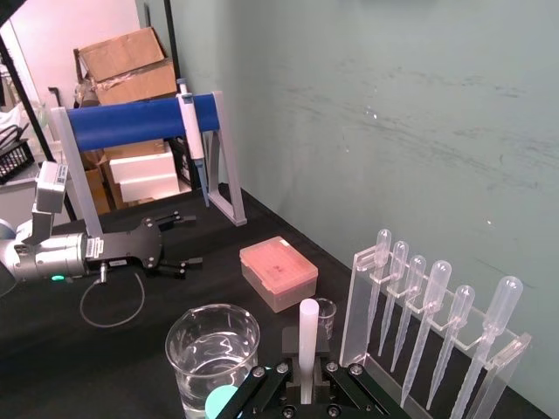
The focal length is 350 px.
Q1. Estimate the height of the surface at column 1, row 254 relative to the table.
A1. 6.1 inches

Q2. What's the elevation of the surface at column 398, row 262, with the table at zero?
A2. 7.8 inches

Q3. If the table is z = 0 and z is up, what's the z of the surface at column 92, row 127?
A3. 9.5 inches

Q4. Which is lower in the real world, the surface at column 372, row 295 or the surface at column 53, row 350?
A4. The surface at column 53, row 350

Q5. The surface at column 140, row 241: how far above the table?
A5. 5.2 inches

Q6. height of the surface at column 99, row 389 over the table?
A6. 0.0 inches

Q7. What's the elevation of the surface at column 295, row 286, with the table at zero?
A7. 1.5 inches

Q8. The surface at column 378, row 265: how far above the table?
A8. 7.1 inches

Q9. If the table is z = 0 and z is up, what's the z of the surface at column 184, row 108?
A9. 10.2 inches

